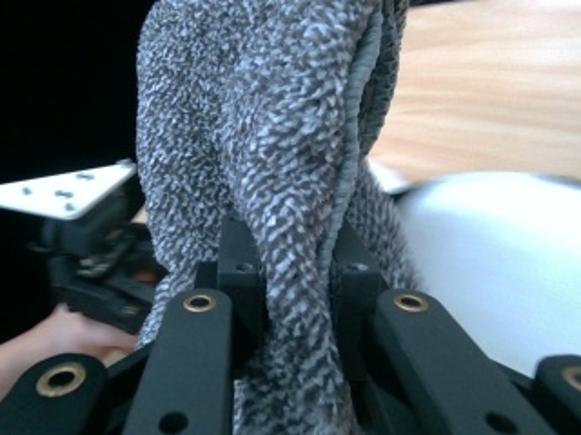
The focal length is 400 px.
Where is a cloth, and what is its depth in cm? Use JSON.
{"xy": [265, 136], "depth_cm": 8.1}
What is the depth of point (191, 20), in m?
0.107
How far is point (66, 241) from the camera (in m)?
0.250
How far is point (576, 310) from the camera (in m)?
0.200
